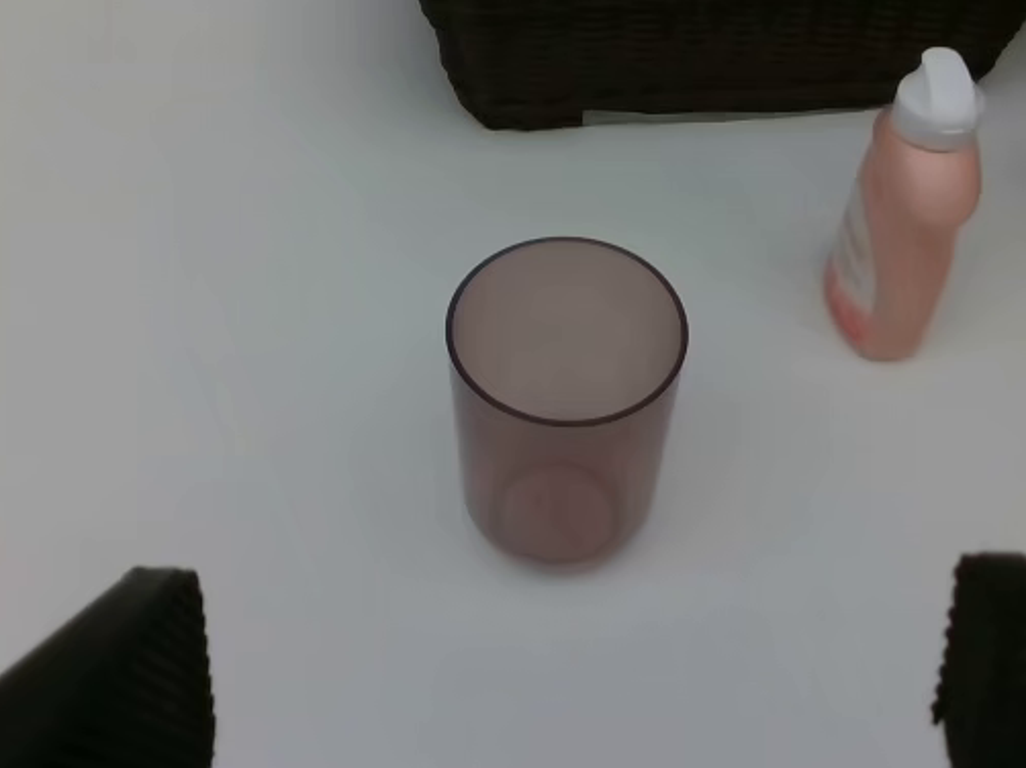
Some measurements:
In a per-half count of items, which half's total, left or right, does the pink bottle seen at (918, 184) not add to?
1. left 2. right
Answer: 1
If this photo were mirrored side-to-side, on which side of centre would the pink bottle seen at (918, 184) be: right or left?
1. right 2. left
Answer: 2
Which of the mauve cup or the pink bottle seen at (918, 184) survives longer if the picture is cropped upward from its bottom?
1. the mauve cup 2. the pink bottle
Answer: 2
